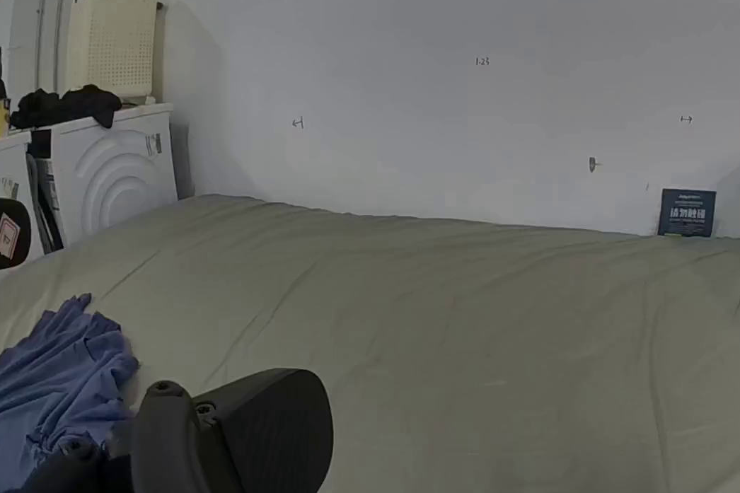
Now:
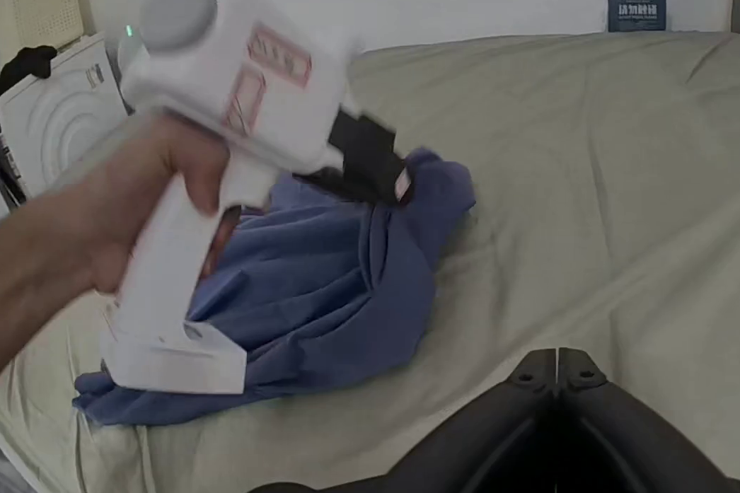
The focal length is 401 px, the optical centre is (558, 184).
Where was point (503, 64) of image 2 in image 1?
[565, 271]
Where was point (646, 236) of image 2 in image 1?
[700, 483]
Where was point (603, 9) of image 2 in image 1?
[656, 211]
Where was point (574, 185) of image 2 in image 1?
[638, 429]
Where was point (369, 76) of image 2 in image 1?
[433, 254]
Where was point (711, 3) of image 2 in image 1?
out of view
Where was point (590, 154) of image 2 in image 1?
[652, 396]
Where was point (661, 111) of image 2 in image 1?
[713, 349]
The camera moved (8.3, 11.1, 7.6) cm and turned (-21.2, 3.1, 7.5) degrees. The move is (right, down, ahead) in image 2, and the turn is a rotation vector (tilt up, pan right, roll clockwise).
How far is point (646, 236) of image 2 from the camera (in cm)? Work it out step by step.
Same point in image 1: (700, 483)
Lens distortion: too large to triangulate
Depth ≈ 36.7 cm
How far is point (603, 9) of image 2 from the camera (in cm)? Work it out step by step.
Same point in image 1: (656, 211)
Lens distortion: too large to triangulate
Depth ≈ 109.8 cm
